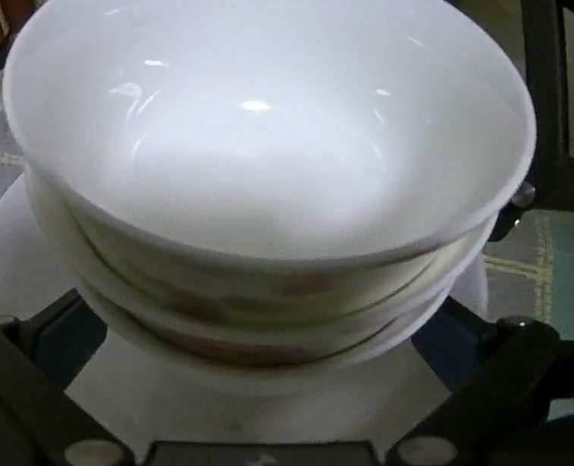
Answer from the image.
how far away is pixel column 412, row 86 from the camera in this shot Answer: 13.8 cm.
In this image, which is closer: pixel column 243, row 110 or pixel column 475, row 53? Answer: Pixel column 475, row 53.
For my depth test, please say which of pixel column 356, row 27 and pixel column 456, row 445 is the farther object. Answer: Pixel column 356, row 27.
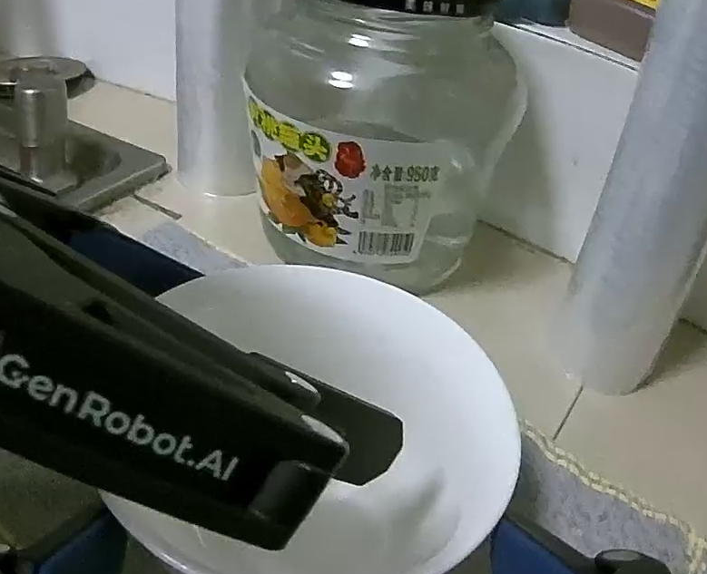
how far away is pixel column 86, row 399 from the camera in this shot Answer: 7.2 cm.
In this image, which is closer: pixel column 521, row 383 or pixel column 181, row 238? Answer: Pixel column 521, row 383.
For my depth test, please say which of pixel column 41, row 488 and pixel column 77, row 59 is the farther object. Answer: Pixel column 77, row 59.
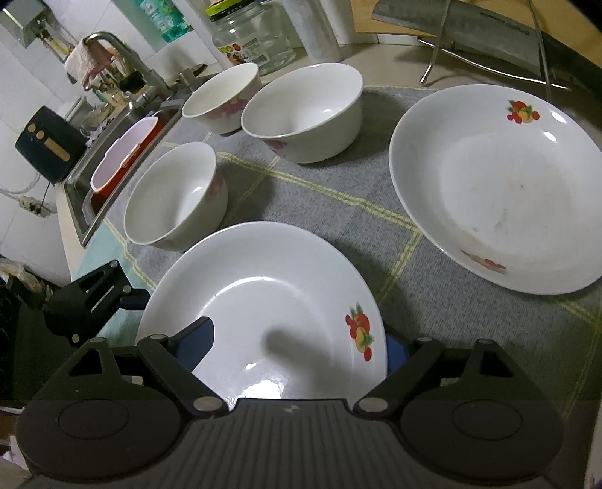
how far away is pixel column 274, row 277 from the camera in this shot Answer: 17.1 cm.
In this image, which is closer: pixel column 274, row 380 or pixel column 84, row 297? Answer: Pixel column 274, row 380.
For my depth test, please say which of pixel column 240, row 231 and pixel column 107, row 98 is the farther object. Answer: Pixel column 107, row 98.
